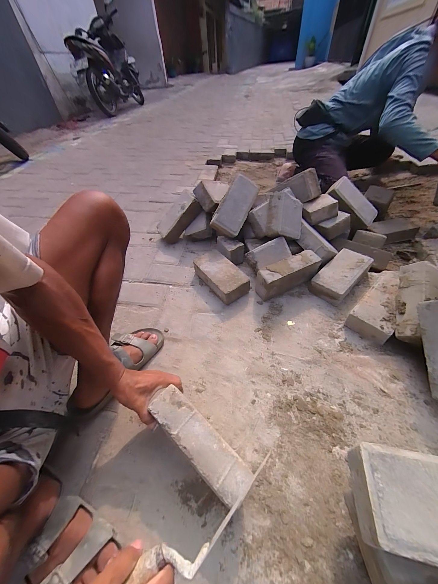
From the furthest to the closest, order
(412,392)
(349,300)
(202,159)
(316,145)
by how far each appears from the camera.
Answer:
1. (202,159)
2. (316,145)
3. (349,300)
4. (412,392)

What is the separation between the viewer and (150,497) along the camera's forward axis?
41.5cm

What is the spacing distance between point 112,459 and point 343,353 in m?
0.60

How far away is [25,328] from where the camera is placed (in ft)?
1.17

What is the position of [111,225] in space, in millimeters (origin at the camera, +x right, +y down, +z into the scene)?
(-204, -126, 408)

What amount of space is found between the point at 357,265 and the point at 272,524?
68.5 cm

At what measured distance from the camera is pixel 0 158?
5.777 feet

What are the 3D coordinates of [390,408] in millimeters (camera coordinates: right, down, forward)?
(384, 260, 480)

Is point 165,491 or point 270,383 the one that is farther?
point 270,383

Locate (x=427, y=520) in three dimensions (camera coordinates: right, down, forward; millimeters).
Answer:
(241, 264, 247)

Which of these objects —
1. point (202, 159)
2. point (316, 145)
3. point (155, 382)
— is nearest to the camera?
point (155, 382)

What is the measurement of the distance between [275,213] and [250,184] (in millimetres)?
149

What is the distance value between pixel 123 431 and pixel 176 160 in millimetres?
1660

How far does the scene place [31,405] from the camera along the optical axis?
337 mm

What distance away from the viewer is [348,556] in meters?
0.35

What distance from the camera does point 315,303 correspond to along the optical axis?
2.293 feet

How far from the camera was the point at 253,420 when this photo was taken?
497 mm

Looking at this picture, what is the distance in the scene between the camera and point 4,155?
1.77 metres

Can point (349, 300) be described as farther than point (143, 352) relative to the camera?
Yes

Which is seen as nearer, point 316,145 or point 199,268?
point 199,268

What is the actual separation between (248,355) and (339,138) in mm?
1144

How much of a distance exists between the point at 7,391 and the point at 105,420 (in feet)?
0.80

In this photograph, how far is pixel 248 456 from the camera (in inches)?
17.71
